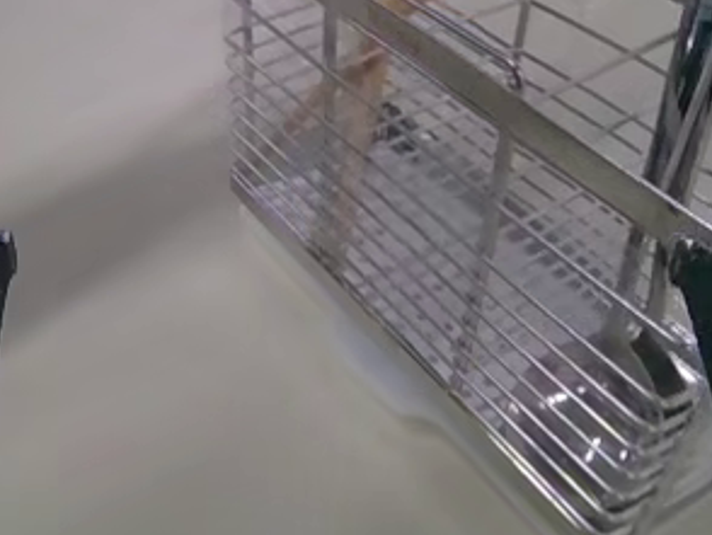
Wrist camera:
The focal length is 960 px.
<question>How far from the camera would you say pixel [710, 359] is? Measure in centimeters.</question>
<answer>Maybe 10.3 cm.</answer>
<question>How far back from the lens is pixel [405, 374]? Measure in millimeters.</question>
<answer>Roughly 343 mm.</answer>
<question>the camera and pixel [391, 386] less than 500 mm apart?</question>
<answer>Yep</answer>
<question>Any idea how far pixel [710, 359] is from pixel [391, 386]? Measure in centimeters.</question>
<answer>Close to 24.2 cm.</answer>
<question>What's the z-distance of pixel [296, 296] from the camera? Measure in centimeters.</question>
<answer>About 36.8 cm.</answer>
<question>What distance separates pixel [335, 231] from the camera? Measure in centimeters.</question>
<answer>I'd say 35.9 cm.</answer>
